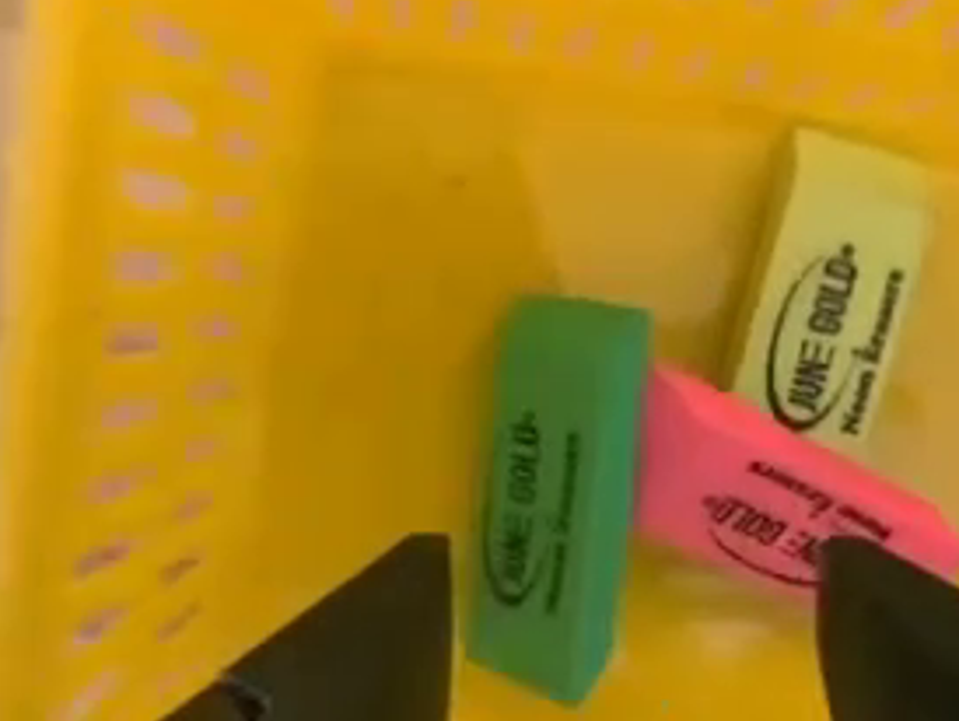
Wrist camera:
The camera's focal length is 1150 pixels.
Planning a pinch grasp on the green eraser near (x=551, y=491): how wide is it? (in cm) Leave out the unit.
1.9
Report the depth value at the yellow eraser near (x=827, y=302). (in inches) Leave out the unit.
5.9
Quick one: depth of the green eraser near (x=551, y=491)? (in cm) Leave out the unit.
13.9
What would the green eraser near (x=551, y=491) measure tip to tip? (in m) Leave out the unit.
0.048
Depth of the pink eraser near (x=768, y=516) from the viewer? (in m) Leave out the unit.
0.141
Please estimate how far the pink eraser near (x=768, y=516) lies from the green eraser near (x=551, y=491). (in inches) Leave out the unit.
1.1
